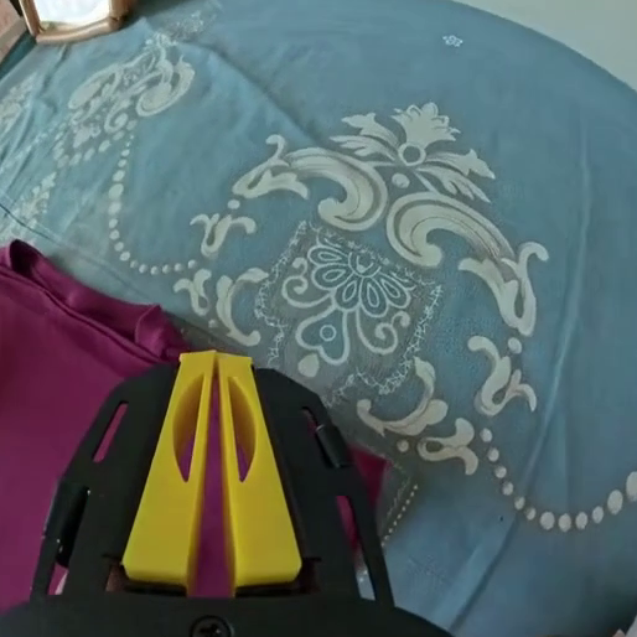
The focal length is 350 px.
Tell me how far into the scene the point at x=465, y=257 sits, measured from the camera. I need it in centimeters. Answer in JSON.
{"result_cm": 33.3}
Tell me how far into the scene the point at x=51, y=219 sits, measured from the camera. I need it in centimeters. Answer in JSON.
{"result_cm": 41.6}
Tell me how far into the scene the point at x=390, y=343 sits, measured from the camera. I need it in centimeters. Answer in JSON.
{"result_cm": 31.0}
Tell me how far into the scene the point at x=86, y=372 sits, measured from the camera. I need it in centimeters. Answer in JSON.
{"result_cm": 31.9}
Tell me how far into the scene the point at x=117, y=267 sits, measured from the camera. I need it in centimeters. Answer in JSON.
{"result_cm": 36.8}
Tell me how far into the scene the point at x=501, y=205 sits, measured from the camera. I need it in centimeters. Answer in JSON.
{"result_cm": 34.9}
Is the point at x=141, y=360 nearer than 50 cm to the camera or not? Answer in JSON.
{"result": true}
